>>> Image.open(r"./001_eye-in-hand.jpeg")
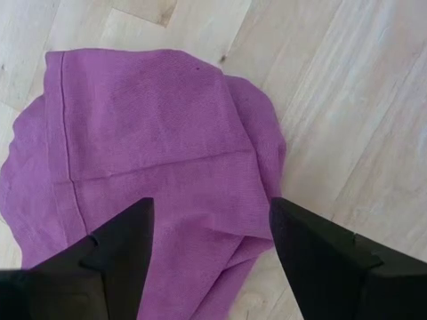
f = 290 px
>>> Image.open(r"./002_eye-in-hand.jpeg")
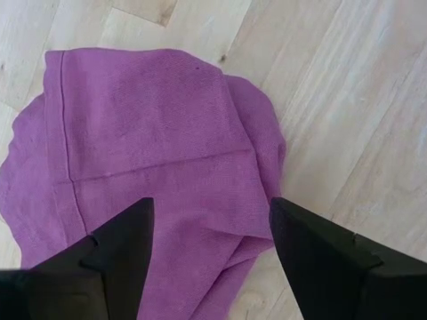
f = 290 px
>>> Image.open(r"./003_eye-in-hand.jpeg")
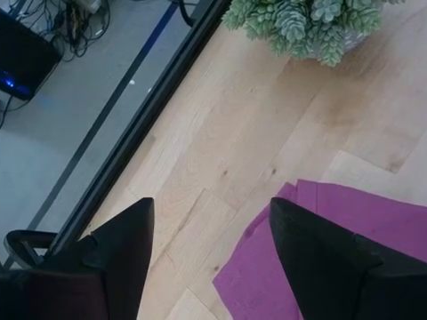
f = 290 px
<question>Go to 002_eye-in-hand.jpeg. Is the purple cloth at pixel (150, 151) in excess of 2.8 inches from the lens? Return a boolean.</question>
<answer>true</answer>
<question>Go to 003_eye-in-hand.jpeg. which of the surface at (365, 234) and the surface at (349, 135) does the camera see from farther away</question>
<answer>surface at (349, 135)</answer>
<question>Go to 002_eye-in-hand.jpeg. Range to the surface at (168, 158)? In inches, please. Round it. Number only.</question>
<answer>6</answer>
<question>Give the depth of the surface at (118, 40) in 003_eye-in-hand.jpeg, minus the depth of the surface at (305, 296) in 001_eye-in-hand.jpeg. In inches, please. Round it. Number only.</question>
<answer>68</answer>
